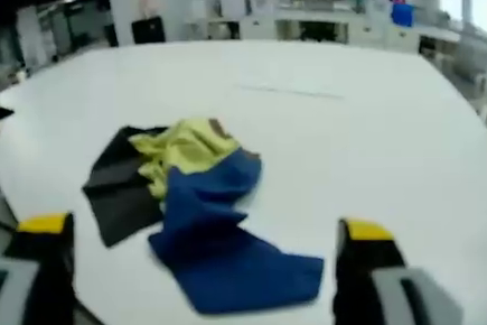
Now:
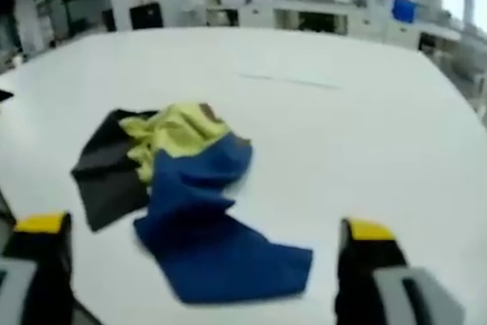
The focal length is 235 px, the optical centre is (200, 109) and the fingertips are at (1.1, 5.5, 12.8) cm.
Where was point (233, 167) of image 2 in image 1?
[243, 181]
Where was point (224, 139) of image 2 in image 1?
[234, 154]
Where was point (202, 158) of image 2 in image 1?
[213, 173]
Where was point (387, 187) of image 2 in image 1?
[391, 192]
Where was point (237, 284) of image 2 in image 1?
[252, 293]
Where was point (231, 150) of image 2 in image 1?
[241, 165]
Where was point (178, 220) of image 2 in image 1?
[192, 234]
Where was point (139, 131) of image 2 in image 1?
[149, 148]
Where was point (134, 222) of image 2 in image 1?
[149, 237]
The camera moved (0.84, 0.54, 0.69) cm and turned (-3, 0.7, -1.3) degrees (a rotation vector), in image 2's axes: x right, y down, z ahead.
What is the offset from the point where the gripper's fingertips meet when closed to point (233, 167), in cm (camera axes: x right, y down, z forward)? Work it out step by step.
Same point in image 1: (243, 181)
Lens distortion: small
Without the rotation = (243, 181) rotated by (3, -0.7, 1.3) degrees = (238, 169)
Parallax in x = 238 − 233 = 5 px, too small to triangulate
Depth by eye ≈ 29.0 cm
Right of the camera ≈ 4.3 cm
Down from the camera ≈ 7.4 cm
From the fingertips = (right, down, depth) − fingertips = (4.3, 7.4, 29.0) − (1.1, 5.5, 12.8) = (3.2, 1.9, 16.2) cm
Is that point where the fingertips would close? no
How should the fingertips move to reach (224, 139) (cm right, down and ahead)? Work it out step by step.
Same point in image 1: (234, 154)
Lens distortion: small
Without the rotation = (234, 154) rotated by (3, -0.7, 1.3) degrees = (230, 142)
Parallax in x = 230 − 224 = 6 px, too small to triangulate
Depth by eye ≈ 31.6 cm
Right of the camera = (x − centre x) × depth / focal length = (224 − 200) × 31.6 / 235 = 3.2 cm
Down from the camera = (y − centre y) × depth / focal length = (139 − 109) × 31.6 / 235 = 4.0 cm
From the fingertips = (right, down, depth) − fingertips = (3.2, 4.0, 31.6) − (1.1, 5.5, 12.8) = (2.1, -1.5, 18.8) cm
Is that point where the fingertips would close? no
